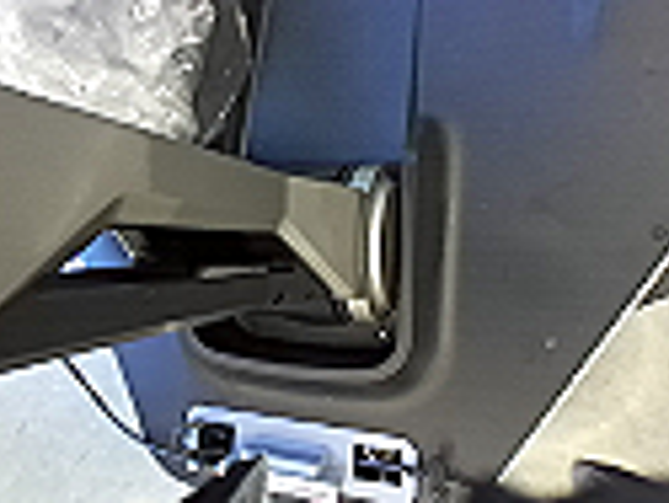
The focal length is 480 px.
Input: i need the depth for pixel x=634, y=398
Tell me briefly.
Output: Along the camera's viewing axis, pixel x=634, y=398 is 23.2 inches out.
Input: Between pixel x=666, y=286 and pixel x=634, y=398, what's the distance? Tell me briefly.
Output: Going straight from pixel x=666, y=286 to pixel x=634, y=398 covers 12.8 inches.
Input: How far away does pixel x=468, y=377 sit from the point where this was shot? Tell me briefly.
Output: The z-distance from the camera to pixel x=468, y=377 is 14.0 inches.
Input: distance pixel x=430, y=452 and pixel x=580, y=243
Tell me briefly.
Output: The direct distance between pixel x=430, y=452 and pixel x=580, y=243 works out to 7.6 inches.
Input: Work out how far pixel x=666, y=286 is from the camera's viewpoint. Tell me briefly.
Output: The estimated depth of pixel x=666, y=286 from the camera is 13.4 inches.
Input: Tell me how far into the scene pixel x=543, y=61 sits, measured from the camera. Tell me briefly.
Output: From the lens, pixel x=543, y=61 is about 13.7 inches away.
